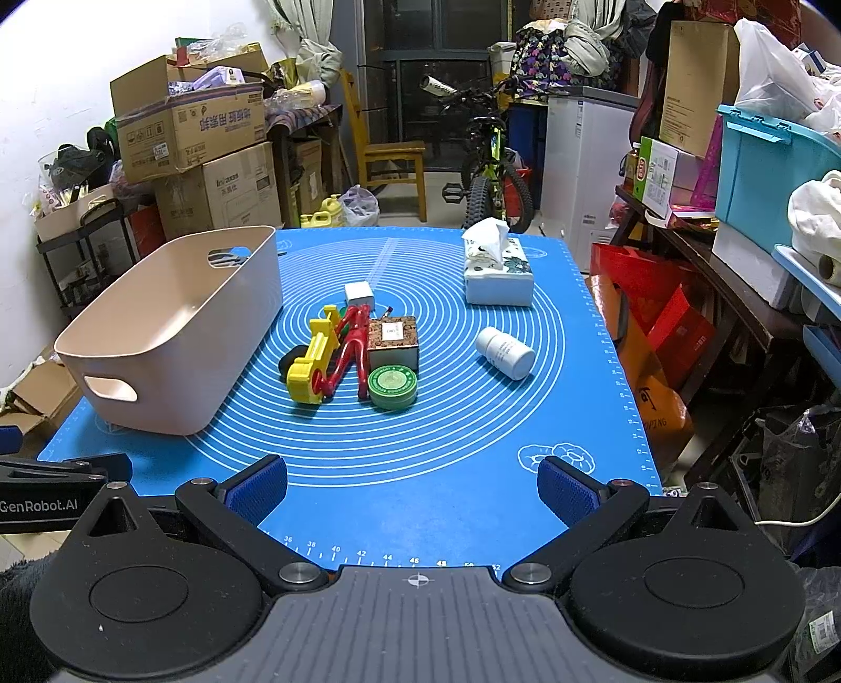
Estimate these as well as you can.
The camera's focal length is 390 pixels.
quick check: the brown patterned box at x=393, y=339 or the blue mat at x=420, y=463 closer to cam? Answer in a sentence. Of the brown patterned box at x=393, y=339 and the blue mat at x=420, y=463, the lower depth value goes to the blue mat.
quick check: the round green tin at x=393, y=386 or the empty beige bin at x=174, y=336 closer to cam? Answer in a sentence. Of the round green tin at x=393, y=386 and the empty beige bin at x=174, y=336, the lower depth value goes to the empty beige bin.
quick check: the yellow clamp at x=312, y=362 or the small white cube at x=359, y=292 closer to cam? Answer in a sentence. Of the yellow clamp at x=312, y=362 and the small white cube at x=359, y=292, the lower depth value goes to the yellow clamp.
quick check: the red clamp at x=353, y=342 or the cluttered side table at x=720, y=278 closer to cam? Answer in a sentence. Of the red clamp at x=353, y=342 and the cluttered side table at x=720, y=278, the lower depth value goes to the red clamp.
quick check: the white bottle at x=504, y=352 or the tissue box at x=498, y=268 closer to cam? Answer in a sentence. Of the white bottle at x=504, y=352 and the tissue box at x=498, y=268, the lower depth value goes to the white bottle.
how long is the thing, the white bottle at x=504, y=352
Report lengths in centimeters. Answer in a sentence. The length of the white bottle at x=504, y=352 is about 6.9 cm.
